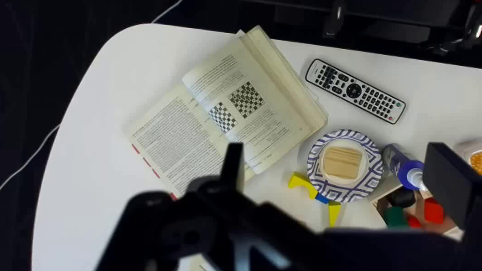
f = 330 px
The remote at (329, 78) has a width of 5.0 cm.
